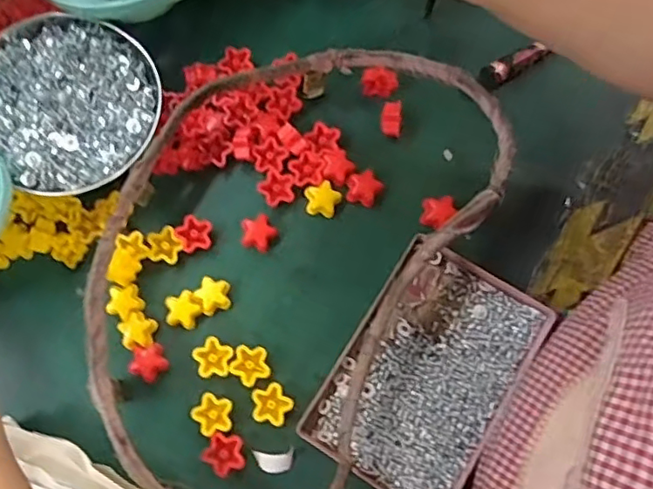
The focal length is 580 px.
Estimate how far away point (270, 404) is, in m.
0.39
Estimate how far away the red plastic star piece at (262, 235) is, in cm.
41.6
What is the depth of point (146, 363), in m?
0.40
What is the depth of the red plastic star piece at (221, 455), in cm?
38.2
